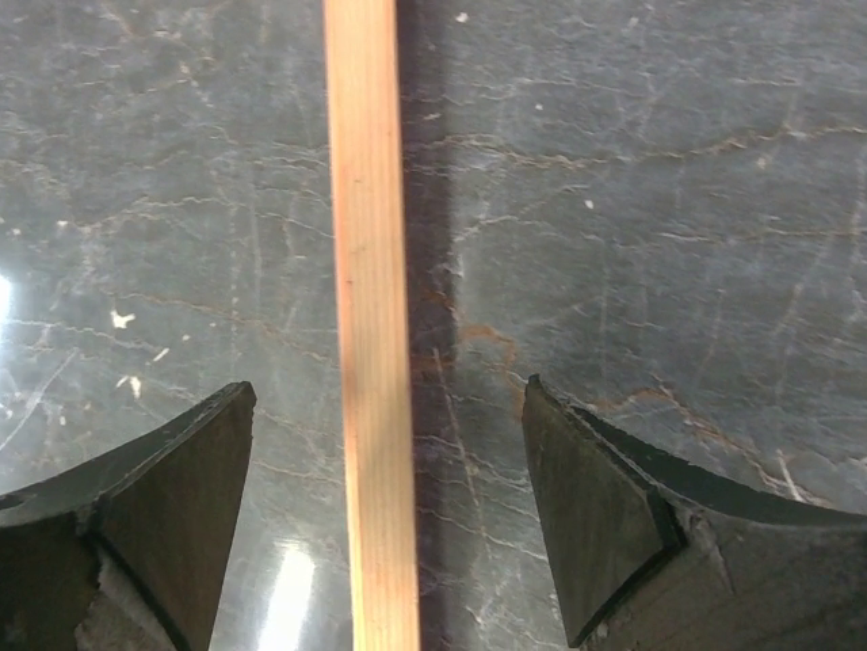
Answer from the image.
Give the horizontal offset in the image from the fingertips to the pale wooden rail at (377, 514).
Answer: 0.3 cm to the left
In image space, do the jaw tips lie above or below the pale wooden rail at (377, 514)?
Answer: above
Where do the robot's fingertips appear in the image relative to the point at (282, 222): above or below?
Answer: below
